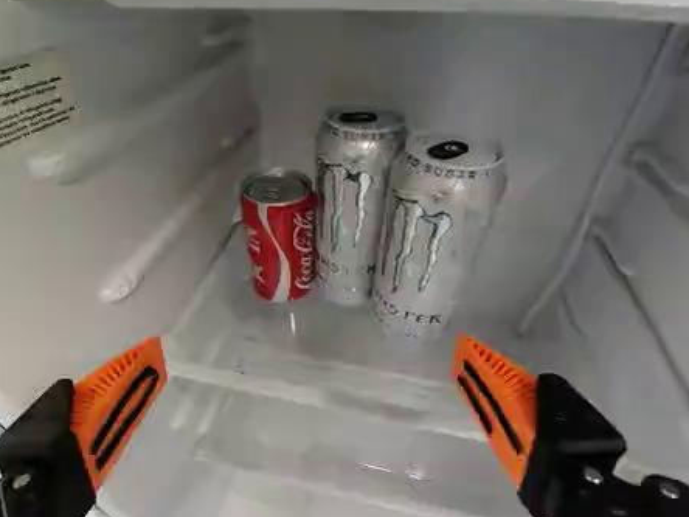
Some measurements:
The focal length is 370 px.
The actual length of the short red can is close to 106 mm.
The breadth of the short red can is about 50 mm.
The z-distance from the camera to the short red can is 277 mm.
